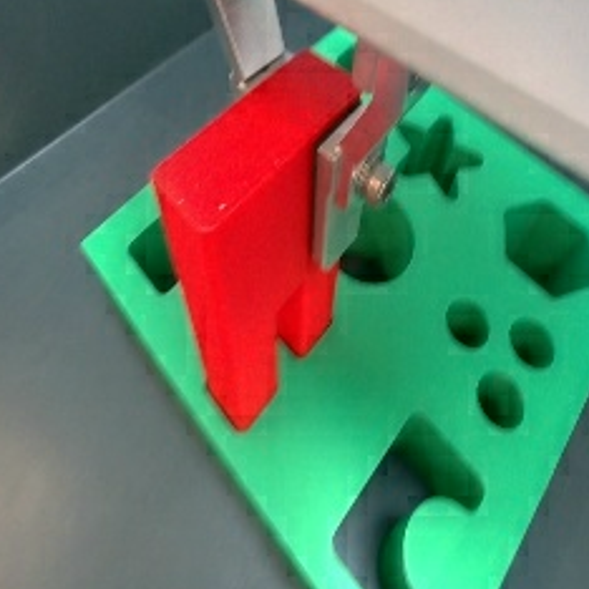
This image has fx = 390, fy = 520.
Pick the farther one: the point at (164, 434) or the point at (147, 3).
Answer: Looks like the point at (147, 3).
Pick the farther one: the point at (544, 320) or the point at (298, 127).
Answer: Looks like the point at (544, 320).
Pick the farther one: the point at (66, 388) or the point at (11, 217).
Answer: Looks like the point at (11, 217).
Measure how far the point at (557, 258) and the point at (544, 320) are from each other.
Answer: It's about 6.3 cm.
